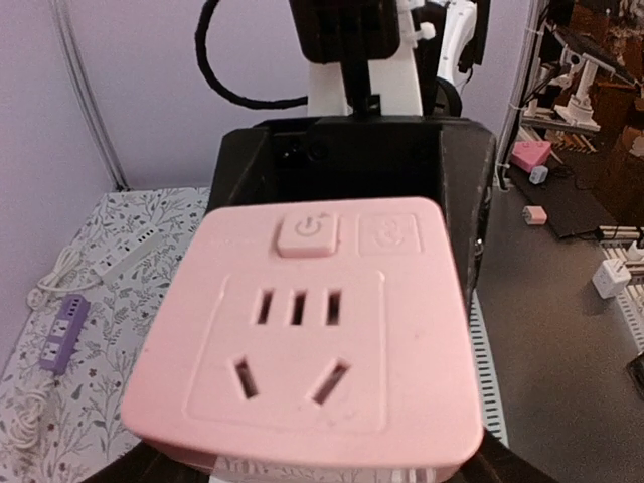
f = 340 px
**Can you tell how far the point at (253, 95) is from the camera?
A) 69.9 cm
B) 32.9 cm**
A)

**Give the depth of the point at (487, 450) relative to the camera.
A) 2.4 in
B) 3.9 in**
A)

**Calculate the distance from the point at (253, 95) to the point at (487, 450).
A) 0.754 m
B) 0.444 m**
A)

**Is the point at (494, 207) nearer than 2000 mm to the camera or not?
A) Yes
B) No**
A)

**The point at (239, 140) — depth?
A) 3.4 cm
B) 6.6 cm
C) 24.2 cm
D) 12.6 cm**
D)

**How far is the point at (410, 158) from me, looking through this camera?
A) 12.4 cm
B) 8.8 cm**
A)

